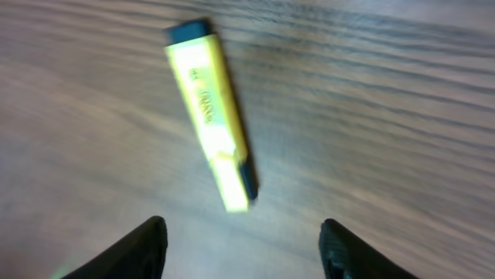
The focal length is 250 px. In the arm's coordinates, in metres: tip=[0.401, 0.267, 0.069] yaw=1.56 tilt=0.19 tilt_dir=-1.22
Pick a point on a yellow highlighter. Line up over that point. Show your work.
Yellow highlighter: at (193, 51)
Spot straight below the gripper: (267, 139)
Offset right in the picture: about -0.038 m
Offset up in the picture: about 0.054 m
Picture right, in the arm's axes = (cos(yaw), sin(yaw)) = (cos(1.56), sin(1.56)) = (0.011, 1.000)
Picture up, in the arm's axes = (-sin(yaw), cos(yaw)) = (-1.000, 0.011)
Move = offset right * picture right + offset up * picture up = -0.038 * (0.011, 1.000) + 0.054 * (-1.000, 0.011) = (-0.054, -0.037) m
Target = tip + move = (0.401, 0.267) + (-0.054, -0.037) = (0.347, 0.230) m
Length of the move = sqrt((-0.054)^2 + (-0.037)^2) = 0.065 m
Lined up before the move (within 0.02 m)? 0.065 >= 0.02, so no
